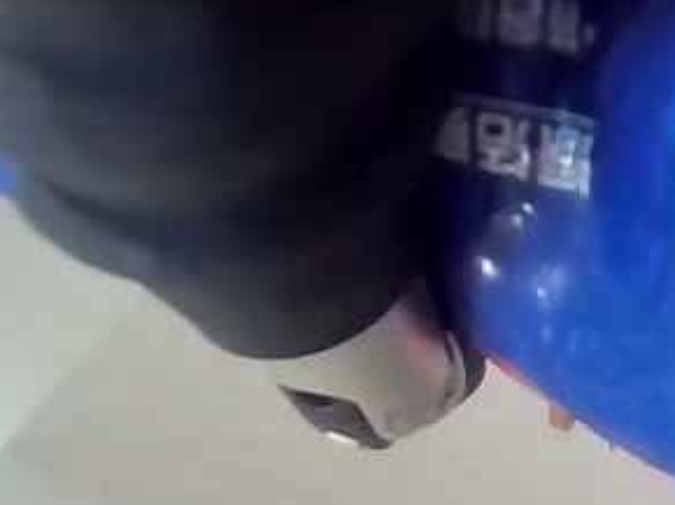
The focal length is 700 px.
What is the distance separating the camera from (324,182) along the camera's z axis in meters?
0.071

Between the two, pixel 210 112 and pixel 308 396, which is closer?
pixel 210 112

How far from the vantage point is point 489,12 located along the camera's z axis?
2.71 inches

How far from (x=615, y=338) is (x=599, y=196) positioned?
1.5cm

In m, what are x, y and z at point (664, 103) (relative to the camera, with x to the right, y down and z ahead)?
(0.028, -0.013, 0.057)

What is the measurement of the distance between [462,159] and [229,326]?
1.26 inches

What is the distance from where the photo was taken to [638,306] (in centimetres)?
6.3

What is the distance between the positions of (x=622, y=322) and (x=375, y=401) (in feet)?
0.120

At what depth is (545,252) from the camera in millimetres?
71

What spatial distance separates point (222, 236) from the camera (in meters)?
0.073

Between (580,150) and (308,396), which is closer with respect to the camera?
(580,150)

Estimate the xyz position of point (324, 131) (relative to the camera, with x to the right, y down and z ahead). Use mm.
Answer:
(-1, -11, 68)

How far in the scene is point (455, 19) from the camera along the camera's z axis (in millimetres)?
72

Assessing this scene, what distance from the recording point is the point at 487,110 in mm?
72

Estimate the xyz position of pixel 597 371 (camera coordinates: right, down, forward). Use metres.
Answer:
(0.027, 0.013, 0.070)

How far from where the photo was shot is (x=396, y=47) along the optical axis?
0.068m

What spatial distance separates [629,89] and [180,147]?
0.040 meters

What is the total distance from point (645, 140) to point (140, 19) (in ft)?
0.140

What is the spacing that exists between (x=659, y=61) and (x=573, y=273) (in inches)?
0.87

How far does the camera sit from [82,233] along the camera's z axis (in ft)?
0.255
